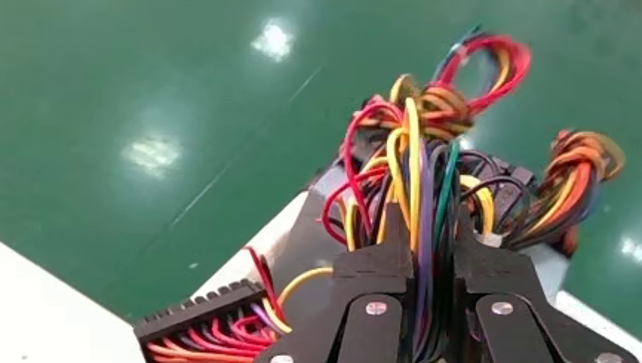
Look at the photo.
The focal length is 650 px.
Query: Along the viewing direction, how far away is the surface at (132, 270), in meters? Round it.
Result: about 1.21 m
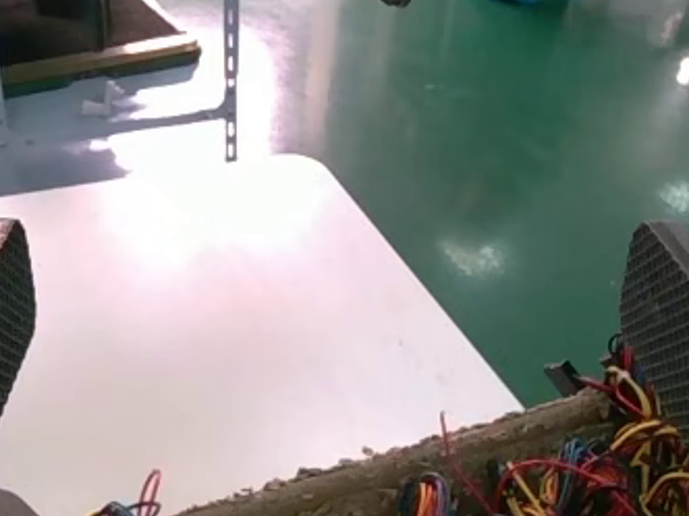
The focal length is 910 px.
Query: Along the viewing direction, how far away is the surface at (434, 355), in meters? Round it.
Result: about 0.87 m
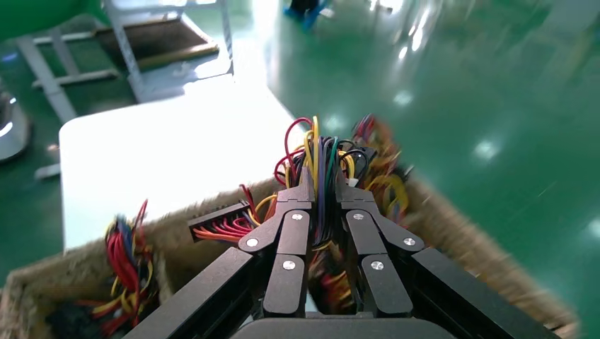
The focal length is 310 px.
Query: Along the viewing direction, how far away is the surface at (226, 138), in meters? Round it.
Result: about 0.80 m
